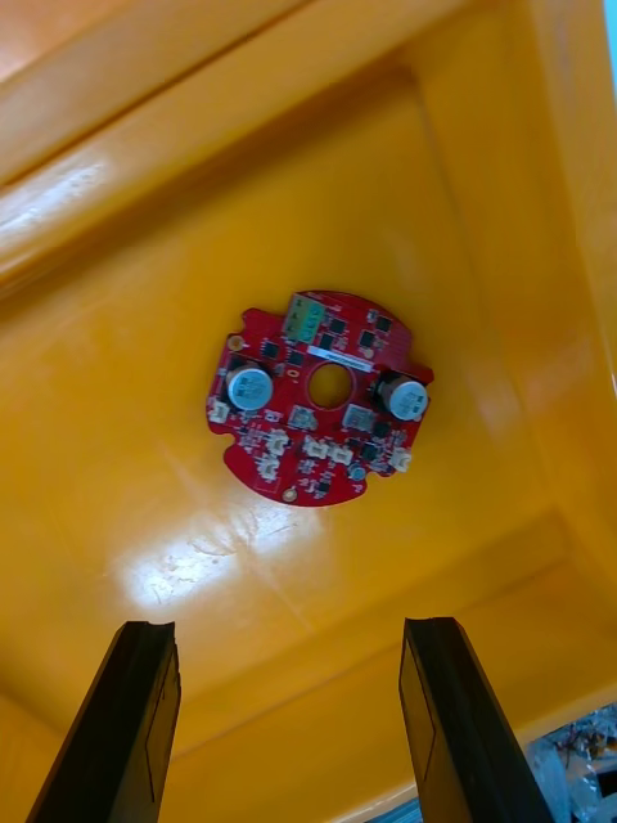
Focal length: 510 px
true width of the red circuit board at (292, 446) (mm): 90
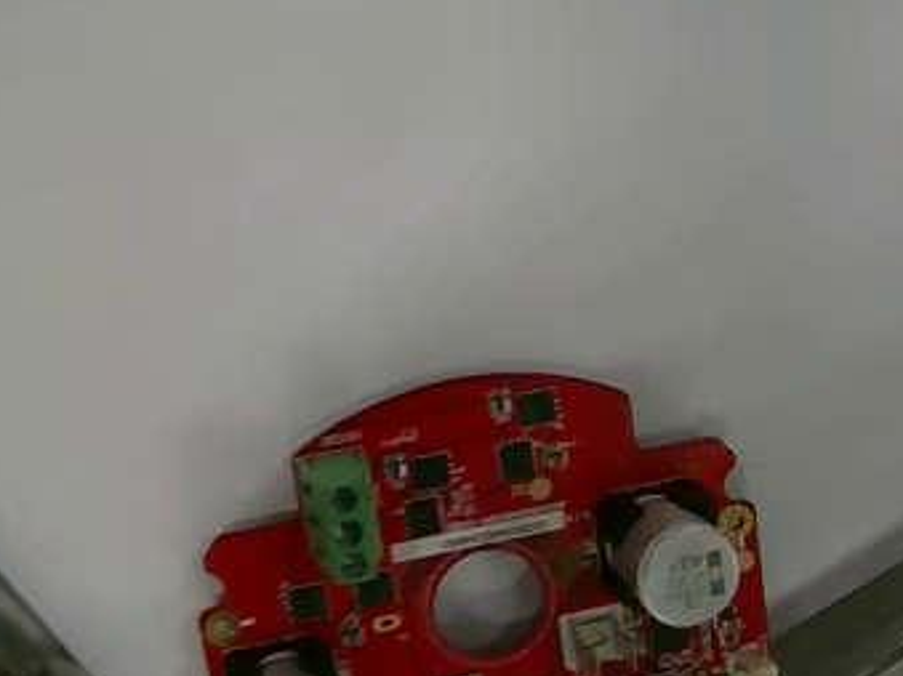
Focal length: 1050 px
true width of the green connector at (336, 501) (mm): 11
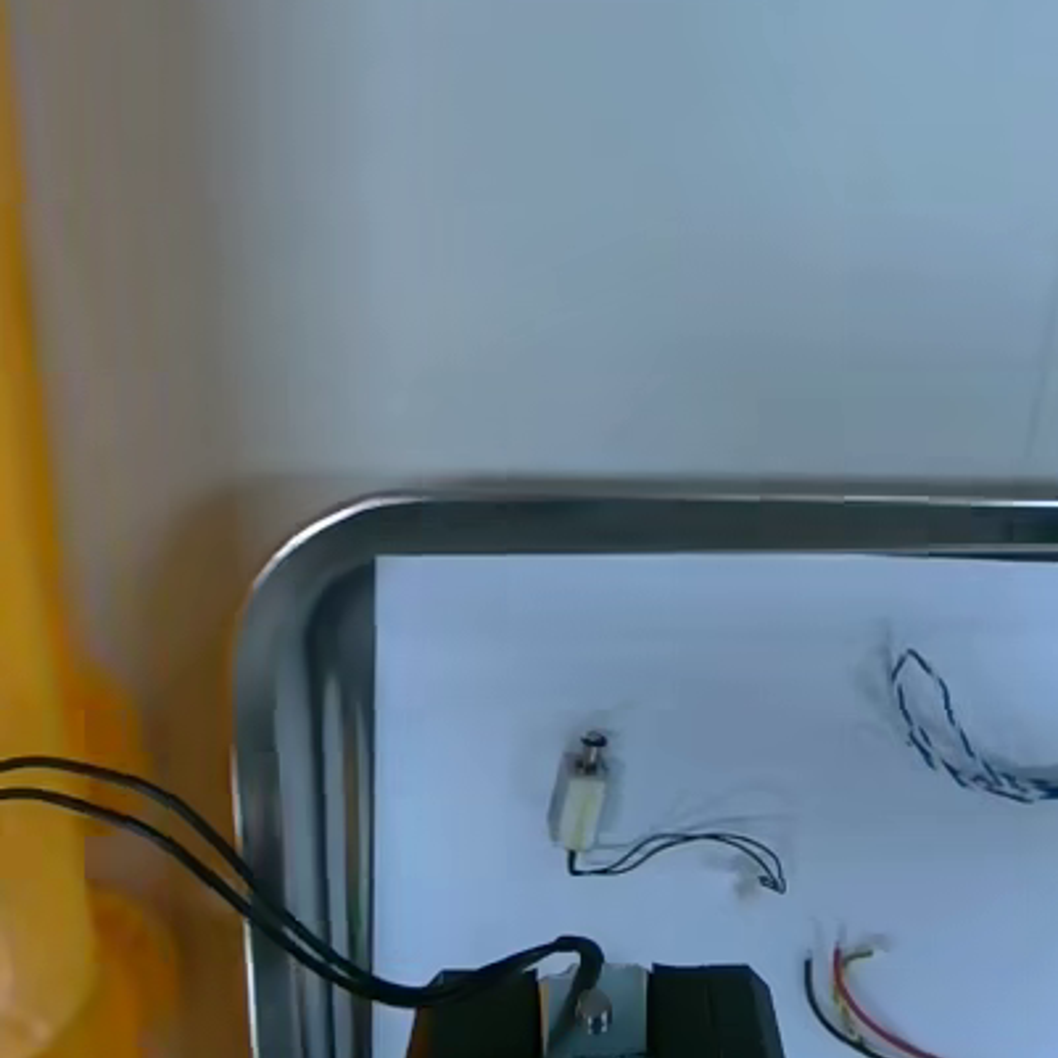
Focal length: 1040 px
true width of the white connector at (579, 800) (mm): 13
